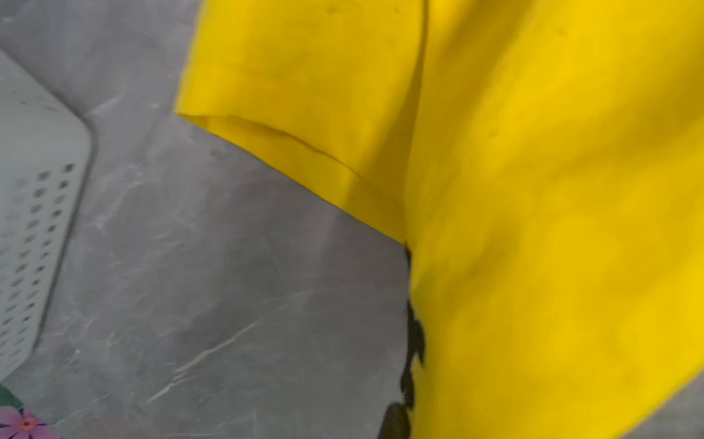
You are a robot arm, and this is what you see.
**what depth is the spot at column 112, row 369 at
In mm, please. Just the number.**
325

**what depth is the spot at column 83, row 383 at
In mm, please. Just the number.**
345

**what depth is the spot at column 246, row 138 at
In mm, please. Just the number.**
214

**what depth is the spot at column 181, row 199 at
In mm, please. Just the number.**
258

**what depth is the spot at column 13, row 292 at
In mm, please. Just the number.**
286

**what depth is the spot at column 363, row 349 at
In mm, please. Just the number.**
224

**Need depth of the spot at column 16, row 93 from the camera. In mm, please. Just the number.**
253

